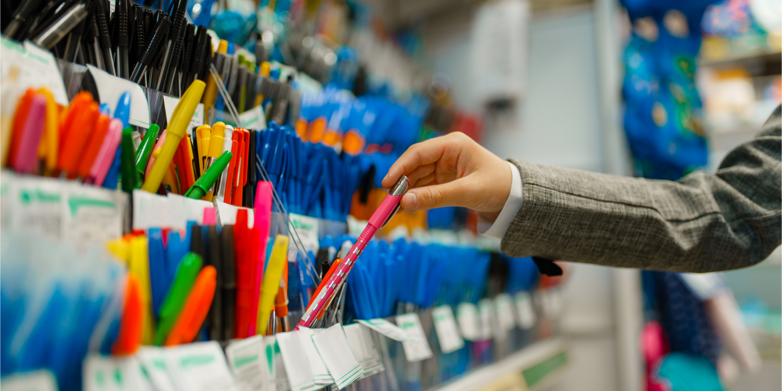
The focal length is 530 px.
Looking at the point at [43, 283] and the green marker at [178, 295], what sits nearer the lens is the point at [43, 283].
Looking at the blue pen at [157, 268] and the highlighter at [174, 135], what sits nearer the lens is the blue pen.
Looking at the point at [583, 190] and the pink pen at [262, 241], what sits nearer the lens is the pink pen at [262, 241].
